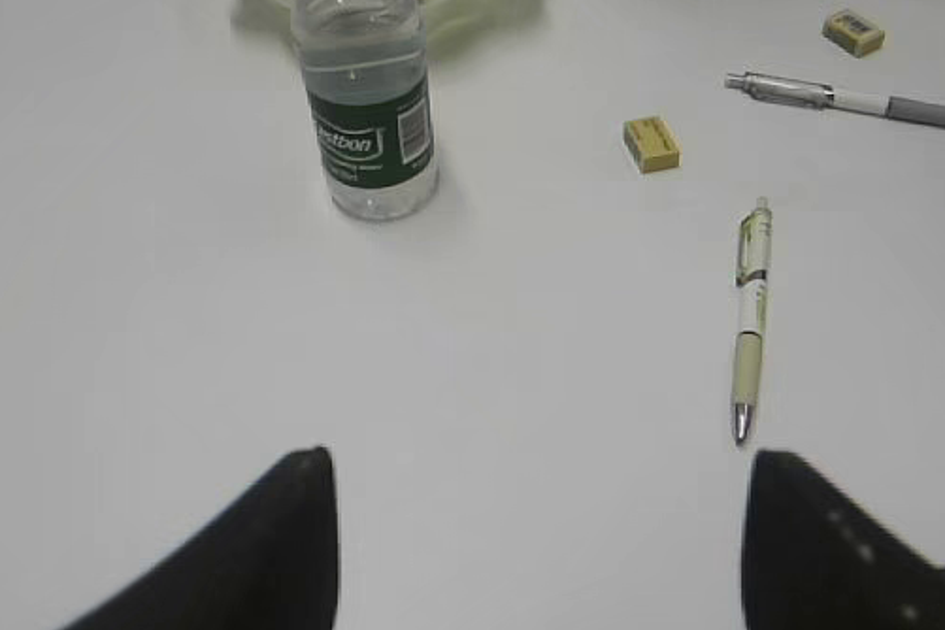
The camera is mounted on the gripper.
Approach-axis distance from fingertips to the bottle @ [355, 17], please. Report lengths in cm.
It's 31.4 cm.
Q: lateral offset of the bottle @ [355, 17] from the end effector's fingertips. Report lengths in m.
0.075 m to the left to line up with the bottle @ [355, 17].
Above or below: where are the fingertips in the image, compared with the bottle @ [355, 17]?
In the image, the fingertips are below the bottle @ [355, 17].
